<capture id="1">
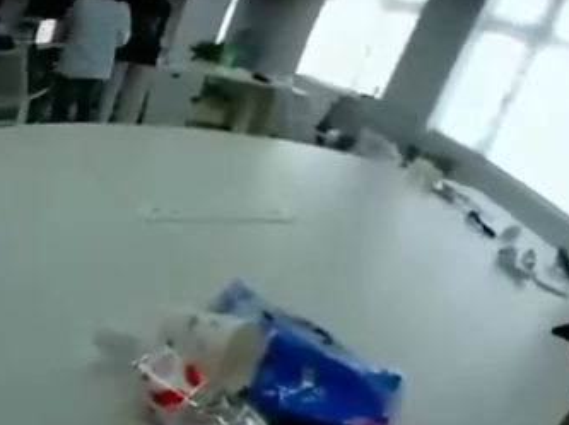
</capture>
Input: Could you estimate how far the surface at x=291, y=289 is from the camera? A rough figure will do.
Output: roughly 494 millimeters
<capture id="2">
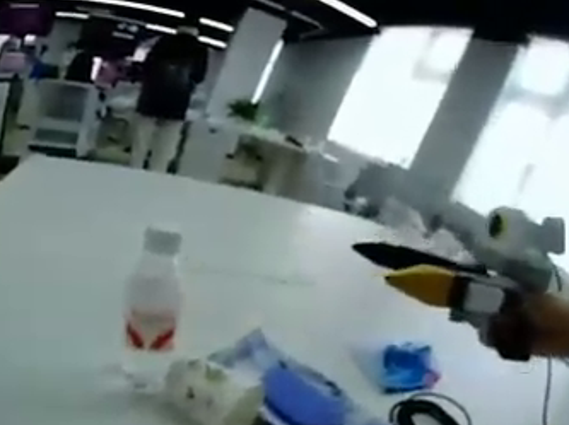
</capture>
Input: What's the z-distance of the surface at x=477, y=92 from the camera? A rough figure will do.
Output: roughly 2836 millimeters
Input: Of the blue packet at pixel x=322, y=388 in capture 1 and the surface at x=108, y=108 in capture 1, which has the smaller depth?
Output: the blue packet at pixel x=322, y=388 in capture 1
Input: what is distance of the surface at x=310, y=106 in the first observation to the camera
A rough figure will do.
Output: roughly 3654 millimeters
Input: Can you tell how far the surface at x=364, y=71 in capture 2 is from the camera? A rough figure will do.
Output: roughly 4359 millimeters
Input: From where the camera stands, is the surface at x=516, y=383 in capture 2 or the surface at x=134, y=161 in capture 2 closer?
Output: the surface at x=516, y=383 in capture 2
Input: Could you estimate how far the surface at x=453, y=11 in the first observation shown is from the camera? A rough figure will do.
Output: roughly 2638 millimeters
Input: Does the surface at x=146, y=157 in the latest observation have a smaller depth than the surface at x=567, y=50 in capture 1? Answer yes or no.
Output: no
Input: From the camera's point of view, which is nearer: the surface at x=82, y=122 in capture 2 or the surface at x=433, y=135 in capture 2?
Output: the surface at x=82, y=122 in capture 2
